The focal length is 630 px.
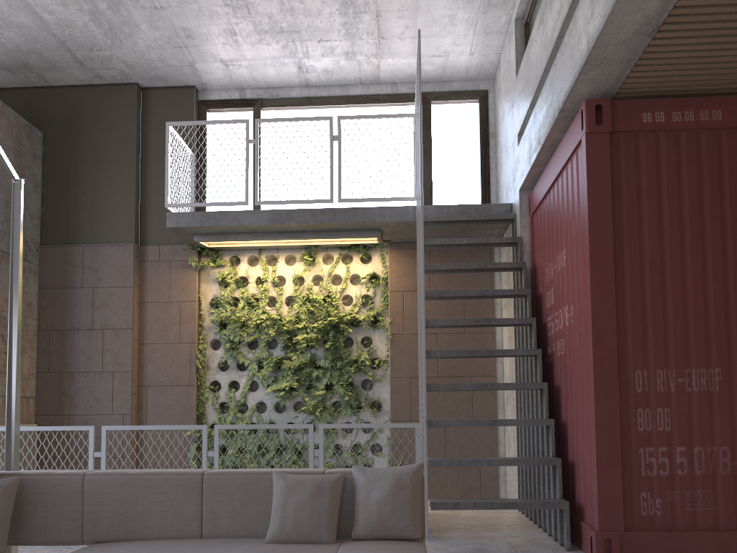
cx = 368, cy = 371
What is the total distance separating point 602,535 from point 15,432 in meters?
3.94

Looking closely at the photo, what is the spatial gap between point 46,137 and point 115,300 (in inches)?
87.0

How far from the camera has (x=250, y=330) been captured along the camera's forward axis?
299 inches

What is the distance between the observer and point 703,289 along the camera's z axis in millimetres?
4186

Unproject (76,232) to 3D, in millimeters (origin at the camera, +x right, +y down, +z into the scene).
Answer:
(-3499, -1662, 7566)

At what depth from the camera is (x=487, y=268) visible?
19.5 feet

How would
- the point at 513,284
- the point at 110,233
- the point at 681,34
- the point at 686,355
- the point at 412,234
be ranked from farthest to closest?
the point at 110,233 → the point at 412,234 → the point at 513,284 → the point at 686,355 → the point at 681,34

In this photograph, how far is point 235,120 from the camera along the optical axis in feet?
22.2

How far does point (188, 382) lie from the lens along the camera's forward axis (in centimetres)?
747

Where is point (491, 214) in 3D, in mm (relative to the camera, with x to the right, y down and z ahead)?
(1236, -1577, 6356)

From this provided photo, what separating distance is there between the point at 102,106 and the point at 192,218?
2.29 m

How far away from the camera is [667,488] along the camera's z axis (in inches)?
162

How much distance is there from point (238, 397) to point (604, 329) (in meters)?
4.65

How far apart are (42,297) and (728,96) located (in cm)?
717

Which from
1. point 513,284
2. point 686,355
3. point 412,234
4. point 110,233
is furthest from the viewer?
point 110,233

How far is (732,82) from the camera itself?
4.19 meters

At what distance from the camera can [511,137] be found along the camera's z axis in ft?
21.5

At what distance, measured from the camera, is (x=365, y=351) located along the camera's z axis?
24.7ft

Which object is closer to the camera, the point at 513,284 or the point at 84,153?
the point at 513,284

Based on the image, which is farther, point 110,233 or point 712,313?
point 110,233

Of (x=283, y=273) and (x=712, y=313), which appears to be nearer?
(x=712, y=313)

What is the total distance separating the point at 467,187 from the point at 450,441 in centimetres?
306

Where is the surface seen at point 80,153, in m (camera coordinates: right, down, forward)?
(-3.49, -2.64, 7.63)
